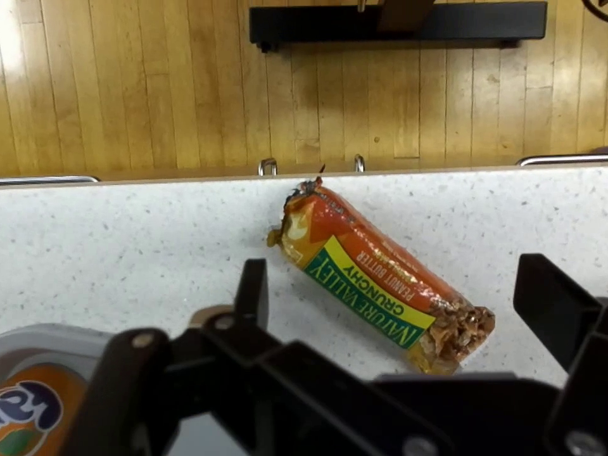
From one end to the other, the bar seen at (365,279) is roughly 12.1 cm.
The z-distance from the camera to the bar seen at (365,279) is 23.2 cm.
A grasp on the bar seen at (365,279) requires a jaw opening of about 4.1 cm.
